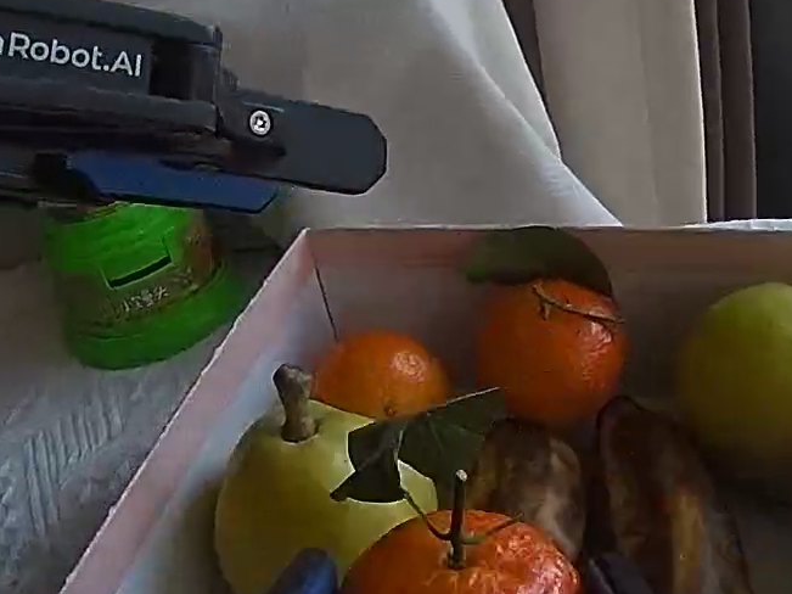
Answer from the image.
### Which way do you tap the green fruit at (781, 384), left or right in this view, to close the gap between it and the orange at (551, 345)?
left

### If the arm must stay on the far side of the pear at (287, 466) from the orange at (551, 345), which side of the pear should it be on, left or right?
left

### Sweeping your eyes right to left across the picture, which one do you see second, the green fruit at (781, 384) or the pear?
the pear

